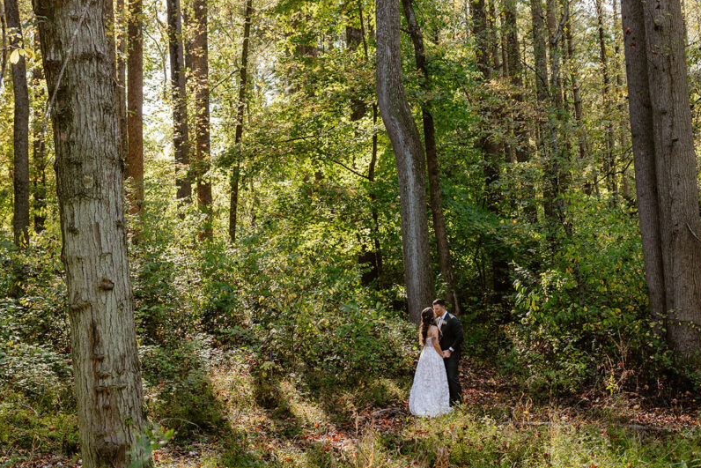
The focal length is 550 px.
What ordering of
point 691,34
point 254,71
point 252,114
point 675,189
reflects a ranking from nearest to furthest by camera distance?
point 675,189, point 252,114, point 254,71, point 691,34

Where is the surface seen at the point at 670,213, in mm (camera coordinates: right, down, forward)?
(4953, -305, 8605)

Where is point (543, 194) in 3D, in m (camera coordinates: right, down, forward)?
(4.64, -0.94, 13.33)

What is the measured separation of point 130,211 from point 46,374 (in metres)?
7.05

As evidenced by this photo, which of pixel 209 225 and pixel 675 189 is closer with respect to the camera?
pixel 675 189

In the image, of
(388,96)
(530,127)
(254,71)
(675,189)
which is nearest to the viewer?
(675,189)

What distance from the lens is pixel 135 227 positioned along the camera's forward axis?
1220cm

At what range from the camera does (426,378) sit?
8177 millimetres

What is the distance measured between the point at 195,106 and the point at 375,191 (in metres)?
7.95

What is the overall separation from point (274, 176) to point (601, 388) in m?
8.94

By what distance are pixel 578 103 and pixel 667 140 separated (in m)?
13.8

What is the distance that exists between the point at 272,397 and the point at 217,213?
1172 centimetres

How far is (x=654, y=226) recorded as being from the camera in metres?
9.03

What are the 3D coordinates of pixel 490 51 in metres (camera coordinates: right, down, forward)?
(4.50, -5.82, 17.99)

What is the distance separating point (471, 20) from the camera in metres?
14.4

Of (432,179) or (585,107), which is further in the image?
(585,107)

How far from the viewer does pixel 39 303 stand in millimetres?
9669

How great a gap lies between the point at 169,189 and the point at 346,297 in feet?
38.7

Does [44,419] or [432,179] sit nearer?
[44,419]

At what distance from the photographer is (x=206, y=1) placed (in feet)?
59.4

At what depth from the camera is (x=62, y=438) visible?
6.45 metres

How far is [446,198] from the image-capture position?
13.6 metres

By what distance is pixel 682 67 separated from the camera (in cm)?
862
